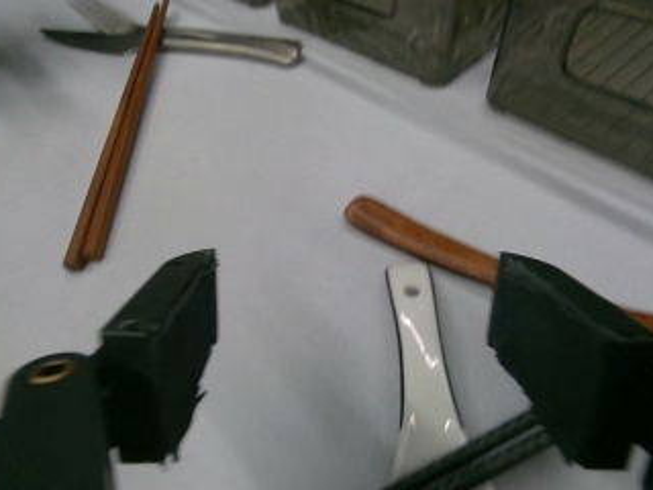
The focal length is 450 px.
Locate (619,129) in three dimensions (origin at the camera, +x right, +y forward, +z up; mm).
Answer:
(125, 194, 49)

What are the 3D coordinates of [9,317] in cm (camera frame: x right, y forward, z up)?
(-13.8, 18.6, -3.2)

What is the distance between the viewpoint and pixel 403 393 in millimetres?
139

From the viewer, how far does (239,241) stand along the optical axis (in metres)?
0.20

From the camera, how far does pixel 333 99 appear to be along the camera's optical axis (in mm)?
258

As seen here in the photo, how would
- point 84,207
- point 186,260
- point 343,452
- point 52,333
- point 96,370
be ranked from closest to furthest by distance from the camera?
point 96,370 < point 186,260 < point 343,452 < point 52,333 < point 84,207

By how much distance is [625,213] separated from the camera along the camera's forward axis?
187 millimetres

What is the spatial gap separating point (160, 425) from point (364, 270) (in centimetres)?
12.5

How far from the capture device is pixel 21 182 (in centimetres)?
24.3

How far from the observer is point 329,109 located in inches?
9.93

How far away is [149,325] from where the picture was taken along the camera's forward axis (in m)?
0.07

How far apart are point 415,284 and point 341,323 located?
31 mm

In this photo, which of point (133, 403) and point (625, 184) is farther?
point (625, 184)

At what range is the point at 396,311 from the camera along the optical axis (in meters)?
0.16

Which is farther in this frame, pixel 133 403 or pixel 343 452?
pixel 343 452

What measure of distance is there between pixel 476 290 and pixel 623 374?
108 mm

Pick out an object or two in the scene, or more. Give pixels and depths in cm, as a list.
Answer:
- white spoon (423, 384): 13.9 cm

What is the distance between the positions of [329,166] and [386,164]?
1.11 inches
